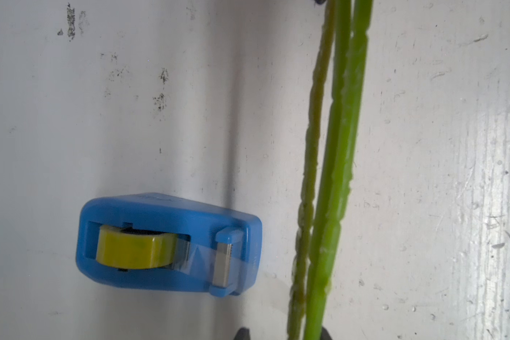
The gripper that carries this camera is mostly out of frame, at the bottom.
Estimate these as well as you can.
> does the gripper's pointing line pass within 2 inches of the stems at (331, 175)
No
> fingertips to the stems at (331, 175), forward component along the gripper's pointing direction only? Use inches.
Around 0.3 inches
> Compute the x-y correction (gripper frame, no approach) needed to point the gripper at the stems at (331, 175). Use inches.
Right 0.6 inches, then up 2.4 inches
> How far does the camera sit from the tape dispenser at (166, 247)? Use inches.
Around 6.1 inches
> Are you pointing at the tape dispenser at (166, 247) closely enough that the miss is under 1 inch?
No
